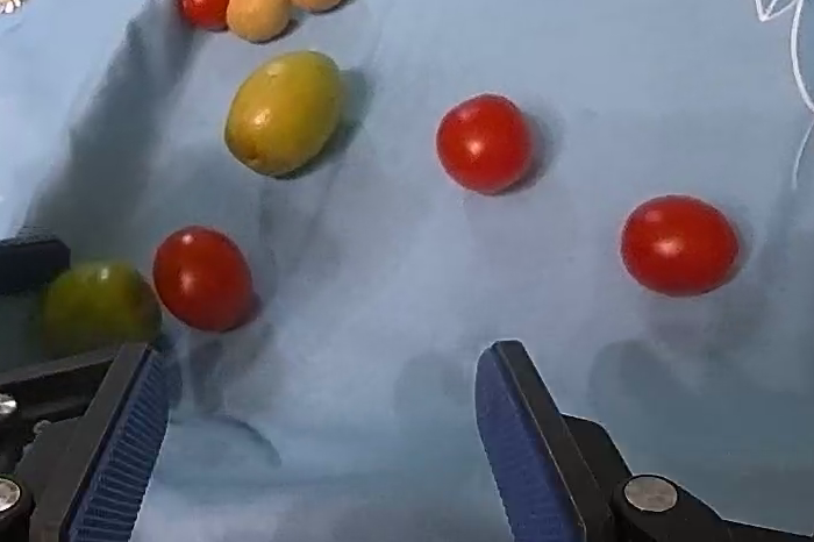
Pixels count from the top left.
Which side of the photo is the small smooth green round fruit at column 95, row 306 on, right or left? left
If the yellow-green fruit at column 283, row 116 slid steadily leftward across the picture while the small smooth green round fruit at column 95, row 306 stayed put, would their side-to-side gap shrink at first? yes
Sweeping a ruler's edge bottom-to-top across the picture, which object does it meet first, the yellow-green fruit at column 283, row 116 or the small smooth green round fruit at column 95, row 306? the small smooth green round fruit
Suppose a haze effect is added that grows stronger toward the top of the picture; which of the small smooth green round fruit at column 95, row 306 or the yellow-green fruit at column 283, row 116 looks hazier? the yellow-green fruit
